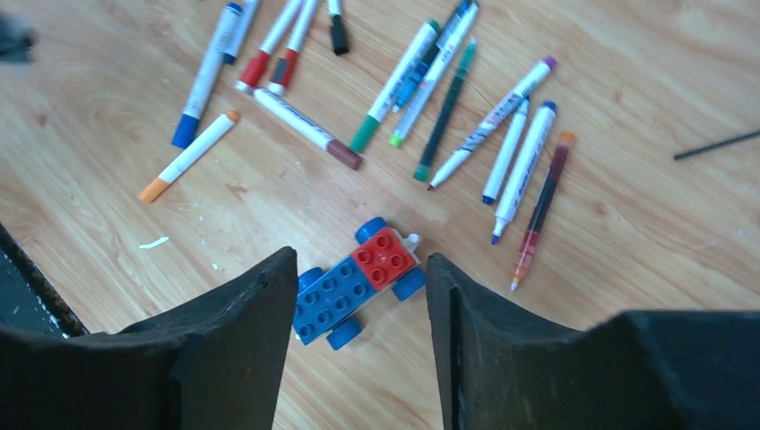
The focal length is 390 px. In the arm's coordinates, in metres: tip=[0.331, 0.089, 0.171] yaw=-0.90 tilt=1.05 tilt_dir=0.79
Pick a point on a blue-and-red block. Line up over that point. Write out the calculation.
Blue-and-red block: at (381, 264)
Going straight down, the gripper lands at: (402, 265)
Offset right in the image ≈ -0.014 m
Offset up in the image ≈ 0.001 m
Image right, in the arm's axes = (cos(yaw), sin(yaw)) = (cos(-0.90), sin(-0.90)) = (0.622, -0.783)
Image up, in the arm's axes = (-sin(yaw), cos(yaw)) = (0.783, 0.622)
Move = offset right · image right + offset up · image up = -0.014 · (0.622, -0.783) + 0.001 · (0.783, 0.622) = (-0.008, 0.012) m
Target = tip + move = (0.331, 0.089) + (-0.008, 0.012) = (0.323, 0.101) m
Length of the move = √((-0.008)² + 0.012²) = 0.014 m
Lined up before moving (within 0.02 m)? 0.014 < 0.02, so yes
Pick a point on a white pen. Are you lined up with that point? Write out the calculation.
White pen: at (542, 123)
Going straight down, the gripper lands at: (402, 265)
Offset right in the image ≈ 0.100 m
Offset up in the image ≈ 0.101 m
Image right, in the arm's axes = (cos(yaw), sin(yaw)) = (cos(-0.90), sin(-0.90)) = (0.622, -0.783)
Image up, in the arm's axes = (-sin(yaw), cos(yaw)) = (0.783, 0.622)
Move = offset right · image right + offset up · image up = 0.100 · (0.622, -0.783) + 0.101 · (0.783, 0.622) = (0.141, -0.015) m
Target = tip + move = (0.331, 0.089) + (0.141, -0.015) = (0.472, 0.074) m
Length of the move = √(0.141² + (-0.015)²) = 0.142 m
Lined up (within 0.02 m)? 0.142 ≥ 0.02, so no
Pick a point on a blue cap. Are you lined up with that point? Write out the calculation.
Blue cap: at (183, 138)
Going straight down, the gripper lands at: (402, 265)
Offset right in the image ≈ -0.206 m
Offset up in the image ≈ 0.119 m
Image right, in the arm's axes = (cos(yaw), sin(yaw)) = (cos(-0.90), sin(-0.90)) = (0.622, -0.783)
Image up, in the arm's axes = (-sin(yaw), cos(yaw)) = (0.783, 0.622)
Move = offset right · image right + offset up · image up = -0.206 · (0.622, -0.783) + 0.119 · (0.783, 0.622) = (-0.035, 0.235) m
Target = tip + move = (0.331, 0.089) + (-0.035, 0.235) = (0.296, 0.324) m
Length of the move = √((-0.035)² + 0.235²) = 0.238 m
Lined up (within 0.02 m)? 0.238 ≥ 0.02, so no
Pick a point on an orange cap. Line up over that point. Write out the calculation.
Orange cap: at (151, 192)
Going straight down, the gripper lands at: (402, 265)
Offset right in the image ≈ -0.242 m
Offset up in the image ≈ 0.071 m
Image right, in the arm's axes = (cos(yaw), sin(yaw)) = (cos(-0.90), sin(-0.90)) = (0.622, -0.783)
Image up, in the arm's axes = (-sin(yaw), cos(yaw)) = (0.783, 0.622)
Move = offset right · image right + offset up · image up = -0.242 · (0.622, -0.783) + 0.071 · (0.783, 0.622) = (-0.095, 0.234) m
Target = tip + move = (0.331, 0.089) + (-0.095, 0.234) = (0.236, 0.323) m
Length of the move = √((-0.095)² + 0.234²) = 0.253 m
Lined up before moving (within 0.02 m)? 0.253 ≥ 0.02, so no
